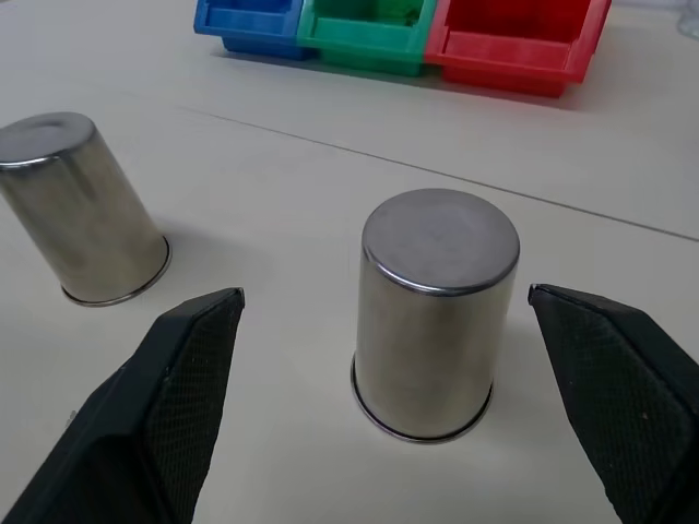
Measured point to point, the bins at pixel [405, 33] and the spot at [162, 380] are thirty-six centimetres apart.
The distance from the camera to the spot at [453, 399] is fifteen centimetres.
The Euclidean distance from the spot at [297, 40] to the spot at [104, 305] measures twenty-nine centimetres.
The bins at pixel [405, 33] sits thirty-five centimetres from the camera.
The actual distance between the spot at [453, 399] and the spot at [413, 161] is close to eighteen centimetres.
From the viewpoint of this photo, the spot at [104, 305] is twenty-two centimetres away.
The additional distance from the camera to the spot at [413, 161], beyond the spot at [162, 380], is twenty-three centimetres.
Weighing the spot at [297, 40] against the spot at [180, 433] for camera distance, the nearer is the spot at [180, 433].
